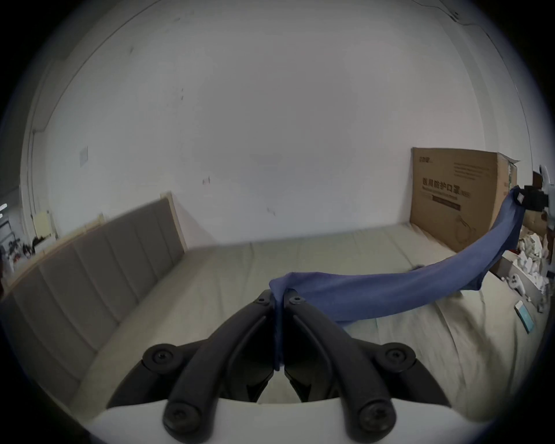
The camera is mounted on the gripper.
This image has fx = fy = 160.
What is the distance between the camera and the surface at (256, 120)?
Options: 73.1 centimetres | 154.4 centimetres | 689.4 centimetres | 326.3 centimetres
73.1 centimetres

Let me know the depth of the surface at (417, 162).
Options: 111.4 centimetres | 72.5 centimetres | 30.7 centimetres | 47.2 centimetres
72.5 centimetres

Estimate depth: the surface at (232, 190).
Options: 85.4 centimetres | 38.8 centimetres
85.4 centimetres

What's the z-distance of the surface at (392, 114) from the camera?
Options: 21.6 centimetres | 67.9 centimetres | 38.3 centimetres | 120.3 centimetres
67.9 centimetres

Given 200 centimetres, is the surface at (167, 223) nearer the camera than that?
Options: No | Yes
Yes

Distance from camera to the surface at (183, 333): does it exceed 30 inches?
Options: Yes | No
No

